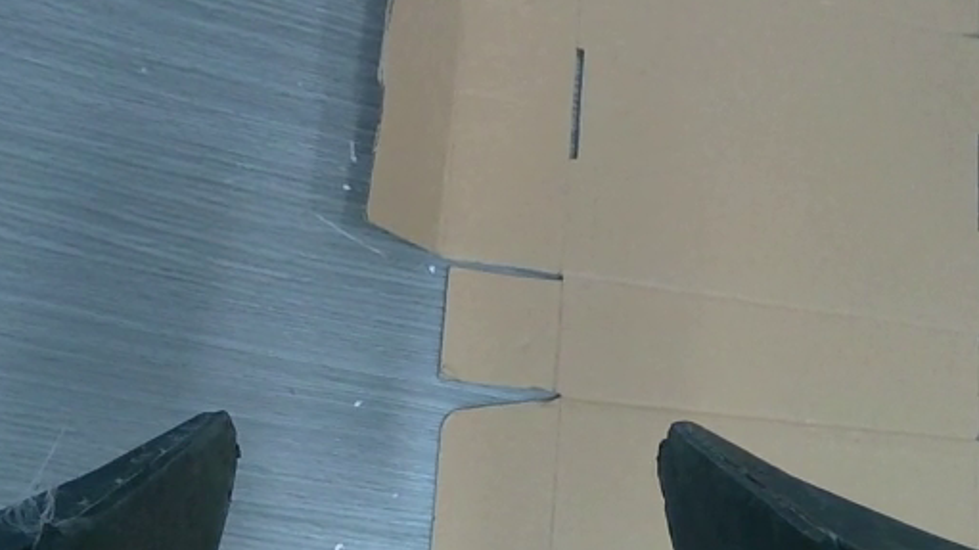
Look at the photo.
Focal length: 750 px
- Is the cardboard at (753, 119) right of the gripper or left of it?
[A] right
[B] left
- A
- Determine how far the end effector tips are from the slit at (579, 56).
[A] 14cm
[B] 30cm
- B
- please estimate depth for the cardboard
[A] 41cm
[B] 23cm
- A
